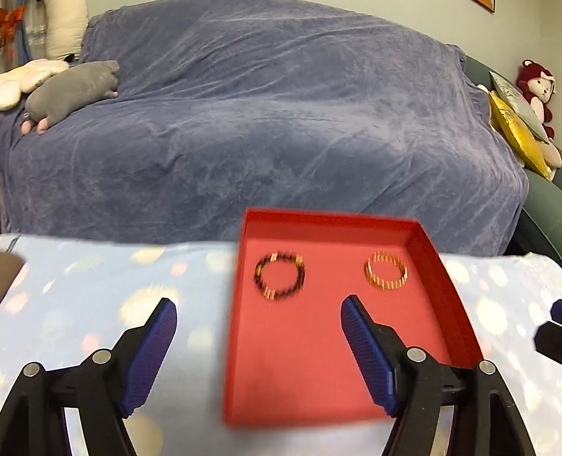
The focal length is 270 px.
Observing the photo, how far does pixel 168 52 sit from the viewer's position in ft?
2.996

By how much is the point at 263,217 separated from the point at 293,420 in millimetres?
228

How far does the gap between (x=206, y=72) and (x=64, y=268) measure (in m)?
0.914

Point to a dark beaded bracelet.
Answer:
(280, 276)

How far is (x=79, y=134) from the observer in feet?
2.013

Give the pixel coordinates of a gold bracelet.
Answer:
[387,271]

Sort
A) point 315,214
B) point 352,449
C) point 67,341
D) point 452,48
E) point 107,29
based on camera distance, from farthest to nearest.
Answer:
point 452,48 → point 107,29 → point 315,214 → point 67,341 → point 352,449

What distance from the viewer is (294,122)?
725 millimetres

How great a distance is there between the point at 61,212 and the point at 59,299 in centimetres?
66.5

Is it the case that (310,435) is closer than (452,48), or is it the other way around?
(310,435)

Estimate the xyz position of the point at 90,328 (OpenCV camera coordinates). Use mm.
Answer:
(-195, 104, 212)

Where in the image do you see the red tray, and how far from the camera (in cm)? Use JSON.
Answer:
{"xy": [428, 288], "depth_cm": 30.0}

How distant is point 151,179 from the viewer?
677mm

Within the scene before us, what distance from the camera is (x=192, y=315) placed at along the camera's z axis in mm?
253

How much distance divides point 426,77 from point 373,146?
28.61 inches

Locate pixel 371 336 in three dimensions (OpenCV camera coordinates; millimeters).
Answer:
(33, 38, 86)

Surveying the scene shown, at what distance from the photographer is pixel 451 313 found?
0.249 meters

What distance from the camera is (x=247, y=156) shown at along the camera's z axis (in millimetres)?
677

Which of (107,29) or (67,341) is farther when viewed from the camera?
(107,29)

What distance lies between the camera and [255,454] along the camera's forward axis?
6.17 inches
